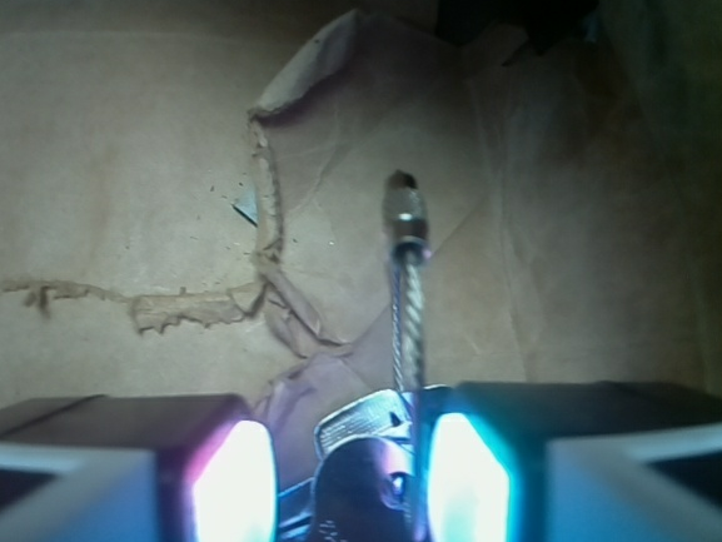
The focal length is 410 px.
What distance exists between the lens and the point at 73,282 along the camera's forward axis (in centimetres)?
7.3

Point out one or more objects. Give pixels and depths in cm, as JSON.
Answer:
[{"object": "silver keys", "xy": [358, 429], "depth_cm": 7.4}]

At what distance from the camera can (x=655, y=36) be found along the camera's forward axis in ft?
0.209

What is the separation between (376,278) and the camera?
8.7cm

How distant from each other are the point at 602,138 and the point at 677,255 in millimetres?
28

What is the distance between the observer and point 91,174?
3.11 inches

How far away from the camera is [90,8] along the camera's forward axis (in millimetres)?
87

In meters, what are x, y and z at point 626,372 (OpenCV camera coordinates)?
(0.052, 0.020, 0.081)

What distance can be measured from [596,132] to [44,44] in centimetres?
12.3

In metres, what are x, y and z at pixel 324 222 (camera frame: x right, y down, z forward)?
(-0.008, -0.010, 0.087)

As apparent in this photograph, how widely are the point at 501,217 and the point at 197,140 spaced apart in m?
0.069

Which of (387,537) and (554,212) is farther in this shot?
(554,212)

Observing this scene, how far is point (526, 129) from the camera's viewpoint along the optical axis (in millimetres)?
93

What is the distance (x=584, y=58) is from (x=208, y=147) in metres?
0.081

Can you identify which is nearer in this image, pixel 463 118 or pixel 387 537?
pixel 387 537

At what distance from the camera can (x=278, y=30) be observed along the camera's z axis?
0.098 metres

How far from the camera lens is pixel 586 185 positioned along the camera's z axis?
0.089 meters
